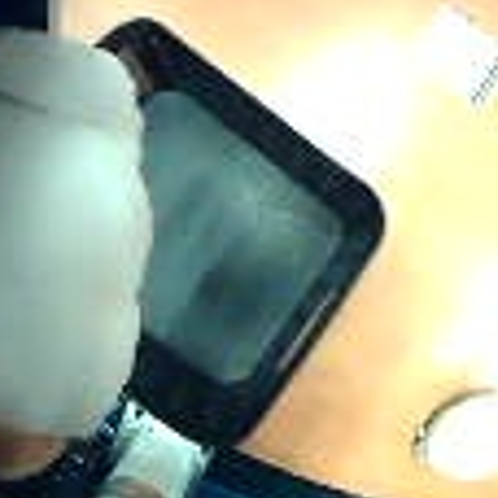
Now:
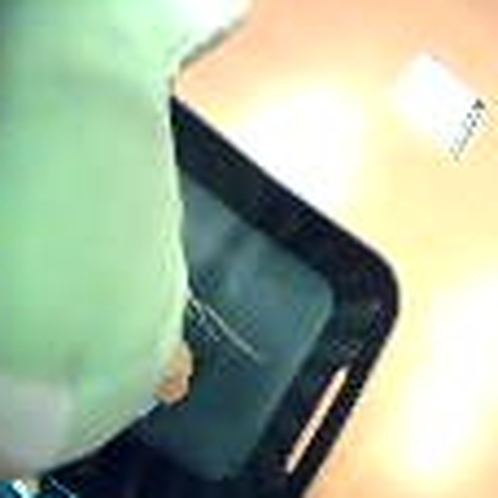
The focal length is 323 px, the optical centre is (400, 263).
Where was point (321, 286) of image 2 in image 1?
[331, 217]
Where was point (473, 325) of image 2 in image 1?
[482, 271]
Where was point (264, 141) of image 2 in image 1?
[286, 90]
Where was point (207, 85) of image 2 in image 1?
[233, 43]
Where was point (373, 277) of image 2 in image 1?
[367, 208]
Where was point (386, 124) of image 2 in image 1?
[405, 74]
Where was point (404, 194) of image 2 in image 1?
[418, 140]
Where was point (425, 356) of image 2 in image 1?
[429, 294]
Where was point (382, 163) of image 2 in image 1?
[398, 110]
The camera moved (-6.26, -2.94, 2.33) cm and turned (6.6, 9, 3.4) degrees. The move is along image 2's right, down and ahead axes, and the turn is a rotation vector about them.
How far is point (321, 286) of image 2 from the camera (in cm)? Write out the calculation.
Same point in image 1: (331, 217)
Lens distortion: small
With the camera's turn undone = (331, 217) rotated by (-6.6, -9, -3.4) degrees = (275, 259)
Disparity in x = 275 - 321 = -46 px
Pixels from centre = 275 - 400 = -125 px
Depth = (focal length * move right - pixels from centre * move ahead) / disparity = (323 * (-6.26) - (-125) * 2.33) / (-46) = (-2021.98 - (-291.25)) / (-46) = -1730.73 / (-46) = 37.6 cm
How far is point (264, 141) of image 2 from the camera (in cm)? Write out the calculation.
Same point in image 1: (286, 90)
Lens distortion: too large to triangulate
Depth by eye ≈ 37.0 cm
